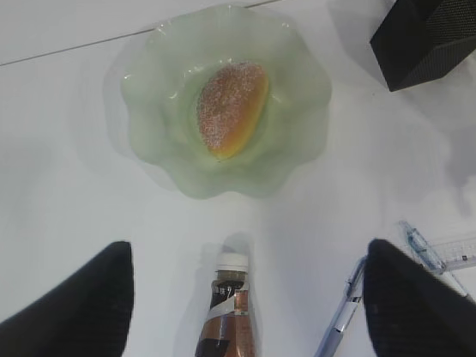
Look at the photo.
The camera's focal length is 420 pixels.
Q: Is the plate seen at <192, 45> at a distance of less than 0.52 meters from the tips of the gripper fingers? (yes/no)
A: yes
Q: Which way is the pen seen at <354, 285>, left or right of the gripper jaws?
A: The answer is right.
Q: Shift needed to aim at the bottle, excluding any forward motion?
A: Just 0.018 meters to the left and 0.224 meters down.
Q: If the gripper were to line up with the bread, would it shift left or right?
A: Looks like left.
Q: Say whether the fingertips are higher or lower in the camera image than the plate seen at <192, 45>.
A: In the camera image, the fingertips appear lower than the plate seen at <192, 45>.
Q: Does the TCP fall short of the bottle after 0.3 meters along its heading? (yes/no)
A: no
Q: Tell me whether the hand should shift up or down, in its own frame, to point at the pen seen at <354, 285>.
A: For pointing at the pen seen at <354, 285>, the required vertical shift in the gripper frame is down.
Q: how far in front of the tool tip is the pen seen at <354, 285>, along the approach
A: 0.268 meters.
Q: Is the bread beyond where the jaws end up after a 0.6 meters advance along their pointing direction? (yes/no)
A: no
